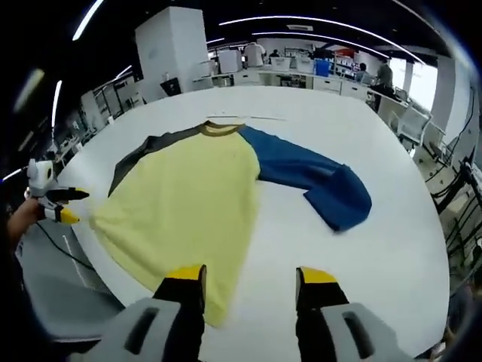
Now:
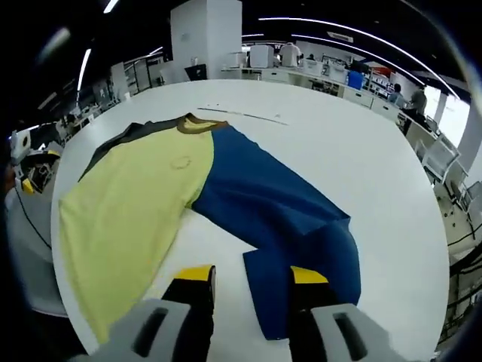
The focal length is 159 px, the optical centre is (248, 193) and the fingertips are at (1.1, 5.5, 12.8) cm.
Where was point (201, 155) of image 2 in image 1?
[242, 150]
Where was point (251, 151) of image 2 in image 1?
[276, 142]
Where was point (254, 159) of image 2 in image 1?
[283, 146]
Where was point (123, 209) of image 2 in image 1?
[187, 203]
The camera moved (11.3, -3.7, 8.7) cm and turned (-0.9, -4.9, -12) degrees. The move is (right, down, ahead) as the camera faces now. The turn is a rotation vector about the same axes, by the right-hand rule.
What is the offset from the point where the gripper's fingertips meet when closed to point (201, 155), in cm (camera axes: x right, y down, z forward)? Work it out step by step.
Same point in image 1: (242, 150)
Lens distortion: small
With the camera's turn undone = (242, 150) rotated by (0.9, 4.9, 12) degrees = (265, 148)
Shift in x = 265 - 201 = 64 px
Pixels from centre = 265 - 248 = 17 px
Depth = (focal length × move right - pixels from centre × move ahead) / shift = (159 × 11.3 - 17 × 8.7) / 64 = (1796.7 - 147.9) / 64 = 1648.8 / 64 = 25.8 cm
Right of the camera ≈ -8.1 cm
Down from the camera ≈ -6.4 cm
Offset = (right, down, depth) - fingertips = (-8.1, -6.4, 25.8) - (1.1, 5.5, 12.8) = (-9.2, -11.9, 13.0) cm
Would the fingertips close on that exact spot? no
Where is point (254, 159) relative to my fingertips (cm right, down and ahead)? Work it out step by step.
Same point in image 1: (283, 146)
Lens distortion: small
With the camera's turn undone = (283, 146) rotated by (0.9, 4.9, 12) degrees = (307, 152)
Shift in x = 307 - 254 = 53 px
Pixels from centre = 307 - 248 = 59 px
Depth = (focal length × move right - pixels from centre × move ahead) / shift = (159 × 11.3 - 59 × 8.7) / 53 = (1796.7 - 513.3) / 53 = 1283.4 / 53 = 24.2 cm
Right of the camera = (x - centre x) × depth / focal length = (254 - 248) × 24.2 / 159 = 0.9 cm
Down from the camera = (y - centre y) × depth / focal length = (159 - 193) × 24.2 / 159 = -5.2 cm
Offset = (right, down, depth) - fingertips = (0.9, -5.2, 24.2) - (1.1, 5.5, 12.8) = (-0.2, -10.7, 11.4) cm
Would the fingertips close on that exact spot? no
